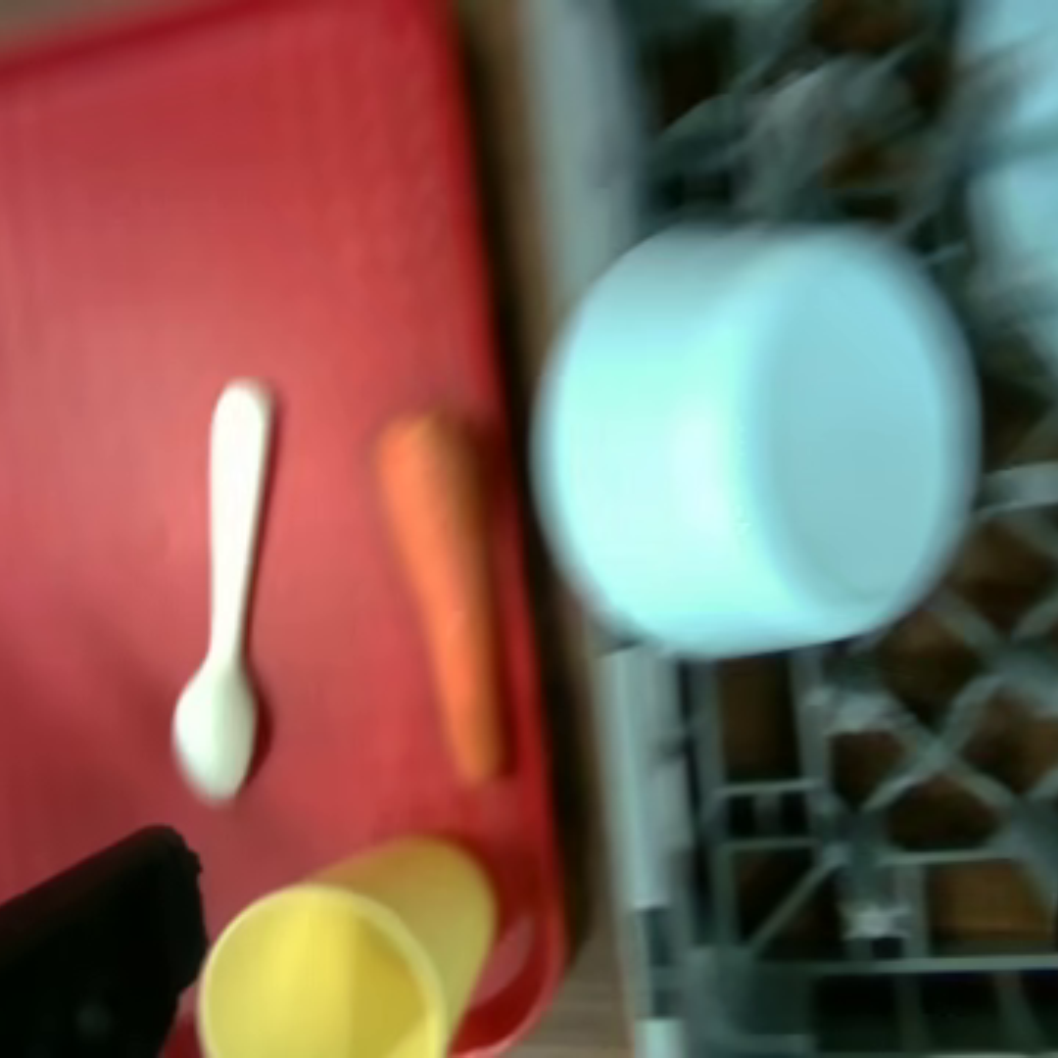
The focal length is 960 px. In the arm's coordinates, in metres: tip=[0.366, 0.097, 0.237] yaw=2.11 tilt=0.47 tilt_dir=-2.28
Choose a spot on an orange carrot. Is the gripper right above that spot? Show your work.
Orange carrot: pixel (430, 454)
Spot straight below the gripper: (737, 640)
Error right in the picture ≈ -0.101 m
Error up in the picture ≈ 0.061 m
Picture right, in the arm's axes = (cos(yaw), sin(yaw)) = (cos(2.11), sin(2.11)) = (-0.513, 0.858)
Picture up, in the arm's axes = (-sin(yaw), cos(yaw)) = (-0.858, -0.513)
Move = error right × picture right + error up × picture up = -0.101 × (-0.513, 0.858) + 0.061 × (-0.858, -0.513) = (-0.001, -0.118) m
Target = tip + move = (0.366, 0.097) + (-0.001, -0.118) = (0.365, -0.021) m
Length of the move = √((-0.001)² + (-0.118)²) = 0.118 m
Lined up (within 0.02 m)? 0.118 ≥ 0.02, so no
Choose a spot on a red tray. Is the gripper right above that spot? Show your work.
Red tray: pixel (121, 216)
Spot straight below the gripper: (737, 640)
Error right in the picture ≈ -0.244 m
Error up in the picture ≈ 0.161 m
Picture right, in the arm's axes = (cos(yaw), sin(yaw)) = (cos(2.11), sin(2.11)) = (-0.513, 0.858)
Picture up, in the arm's axes = (-sin(yaw), cos(yaw)) = (-0.858, -0.513)
Move = error right × picture right + error up × picture up = -0.244 × (-0.513, 0.858) + 0.161 × (-0.858, -0.513) = (-0.013, -0.292) m
Target = tip + move = (0.366, 0.097) + (-0.013, -0.292) = (0.353, -0.195) m
Length of the move = √((-0.013)² + (-0.292)²) = 0.292 m
Lined up (within 0.02 m)? 0.292 ≥ 0.02, so no
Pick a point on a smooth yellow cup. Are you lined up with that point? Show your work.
Smooth yellow cup: pixel (345, 965)
Spot straight below the gripper: (737, 640)
Error right in the picture ≈ -0.135 m
Error up in the picture ≈ -0.116 m
Picture right, in the arm's axes = (cos(yaw), sin(yaw)) = (cos(2.11), sin(2.11)) = (-0.513, 0.858)
Picture up, in the arm's axes = (-sin(yaw), cos(yaw)) = (-0.858, -0.513)
Move = error right × picture right + error up × picture up = -0.135 × (-0.513, 0.858) + (-0.116) × (-0.858, -0.513) = (0.169, -0.056) m
Target = tip + move = (0.366, 0.097) + (0.169, -0.056) = (0.535, 0.041) m
Length of the move = √(0.169² + (-0.056)²) = 0.178 m
Lined up (within 0.02 m)? 0.178 ≥ 0.02, so no
